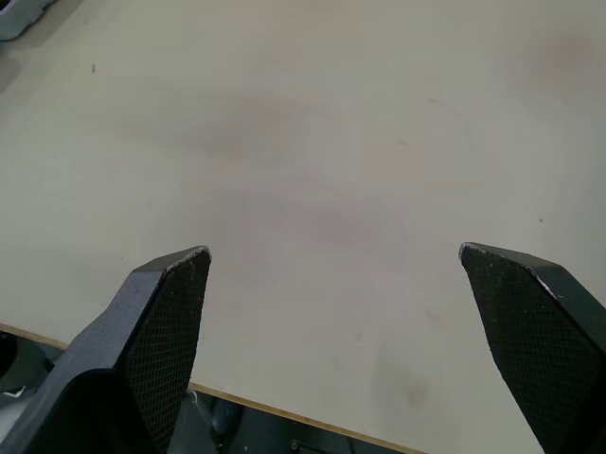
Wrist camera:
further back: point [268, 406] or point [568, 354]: point [268, 406]
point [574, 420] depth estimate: 6.2 centimetres
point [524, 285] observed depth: 7.5 centimetres
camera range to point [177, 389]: 7.5 centimetres
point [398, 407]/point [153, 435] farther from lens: point [398, 407]
